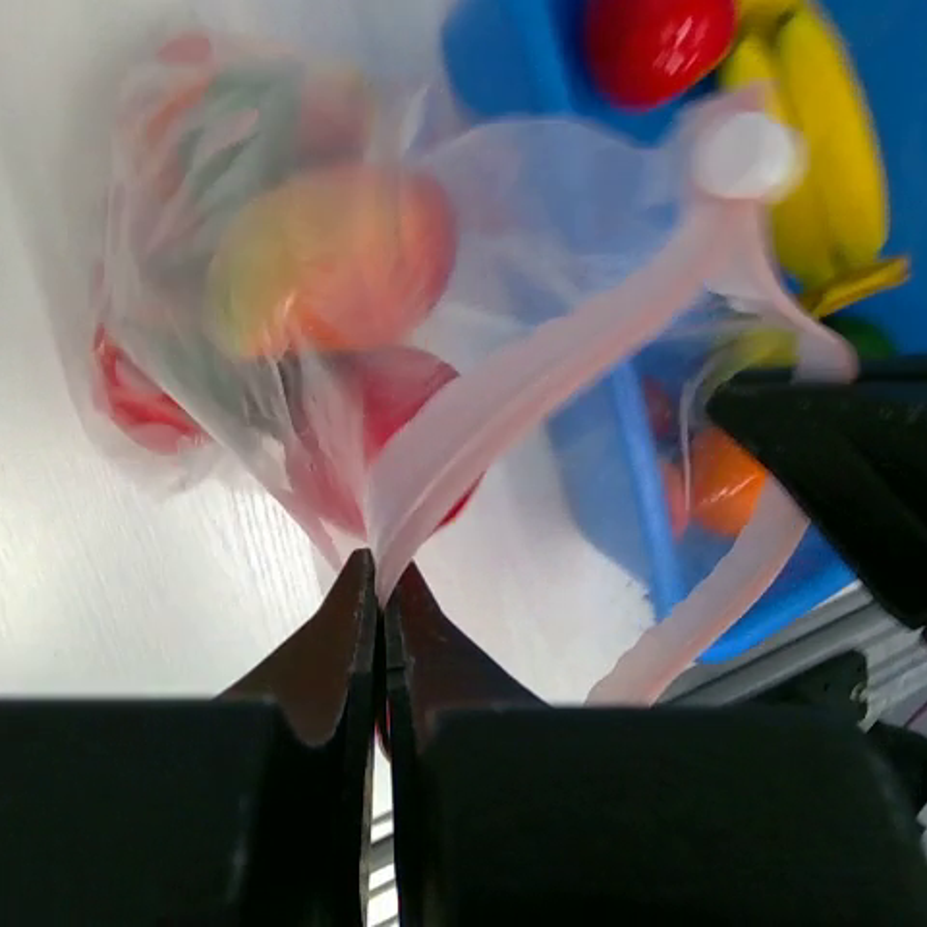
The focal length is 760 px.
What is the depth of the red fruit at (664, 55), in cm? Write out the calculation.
Real size ≈ 7.0 cm
Endpoints: (588, 55), (723, 55)
Apparent size = 723 - 588 = 135 px
Depth = focal length × real size / apparent size = 760 × 7.0 / 135 = 39.4 cm
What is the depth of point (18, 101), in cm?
33.8
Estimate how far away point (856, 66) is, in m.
0.455
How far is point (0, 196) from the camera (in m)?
0.343
